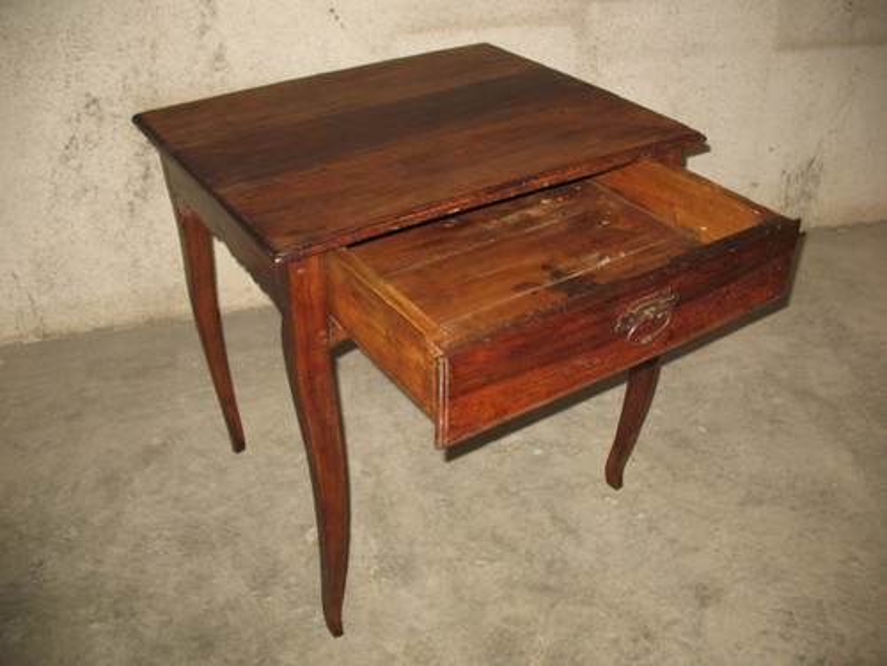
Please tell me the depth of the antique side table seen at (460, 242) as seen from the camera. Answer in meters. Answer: The antique side table seen at (460, 242) sits about 2.139 m away.
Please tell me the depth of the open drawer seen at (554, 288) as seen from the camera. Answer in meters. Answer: The open drawer seen at (554, 288) sits about 2.012 m away.
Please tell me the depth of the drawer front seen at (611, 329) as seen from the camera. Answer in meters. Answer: The drawer front seen at (611, 329) sits about 1.787 m away.
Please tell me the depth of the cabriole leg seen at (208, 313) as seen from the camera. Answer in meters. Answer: The cabriole leg seen at (208, 313) sits about 2.363 m away.
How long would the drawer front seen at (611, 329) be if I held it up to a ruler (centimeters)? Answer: Maybe 56.0 cm.
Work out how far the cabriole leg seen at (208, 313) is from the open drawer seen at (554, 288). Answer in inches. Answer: It comes to 27.9 in.
